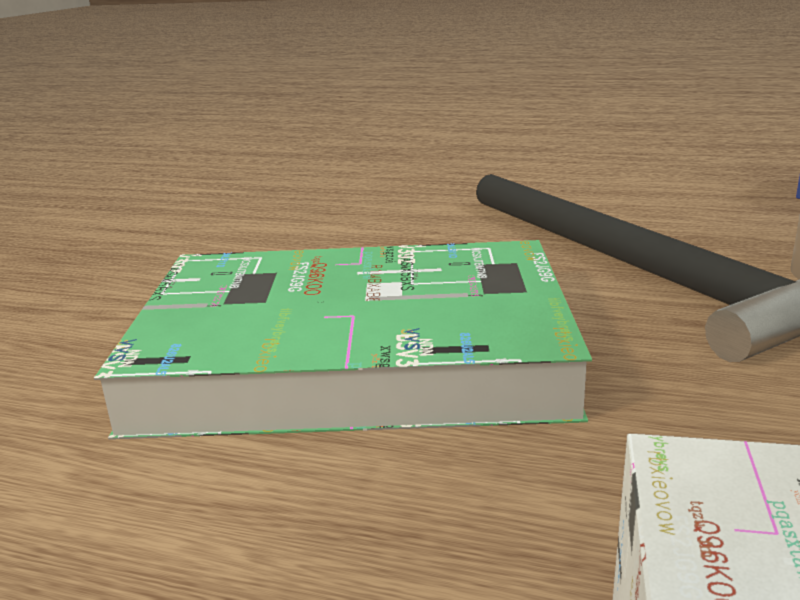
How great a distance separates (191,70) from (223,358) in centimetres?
117.2

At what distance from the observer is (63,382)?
15.77 inches

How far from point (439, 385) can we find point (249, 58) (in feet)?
4.290

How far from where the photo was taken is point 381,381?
34.1cm

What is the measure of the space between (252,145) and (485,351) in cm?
57.9

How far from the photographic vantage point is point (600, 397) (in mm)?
365

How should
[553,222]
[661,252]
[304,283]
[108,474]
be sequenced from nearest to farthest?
[108,474] < [304,283] < [661,252] < [553,222]

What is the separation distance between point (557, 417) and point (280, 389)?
0.122 meters

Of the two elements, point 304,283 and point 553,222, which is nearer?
point 304,283

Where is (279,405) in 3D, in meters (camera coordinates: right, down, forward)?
(-0.053, 0.046, 0.346)

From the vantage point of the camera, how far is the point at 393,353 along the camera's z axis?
34.6 centimetres

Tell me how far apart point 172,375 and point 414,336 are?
107 mm

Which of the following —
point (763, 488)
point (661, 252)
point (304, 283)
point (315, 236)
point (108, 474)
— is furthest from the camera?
point (315, 236)

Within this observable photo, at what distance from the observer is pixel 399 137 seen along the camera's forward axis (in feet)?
2.814

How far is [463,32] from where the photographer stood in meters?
1.747

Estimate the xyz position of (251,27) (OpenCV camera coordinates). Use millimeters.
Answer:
(-390, -716, 2076)

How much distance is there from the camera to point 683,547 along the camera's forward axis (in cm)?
17.0

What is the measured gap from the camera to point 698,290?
0.453 m

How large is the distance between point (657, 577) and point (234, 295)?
0.292 metres

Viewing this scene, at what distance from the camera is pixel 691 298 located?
0.457 m

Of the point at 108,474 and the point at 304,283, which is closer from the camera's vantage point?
the point at 108,474

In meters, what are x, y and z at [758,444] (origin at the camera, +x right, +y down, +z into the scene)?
(0.092, 0.037, 0.202)
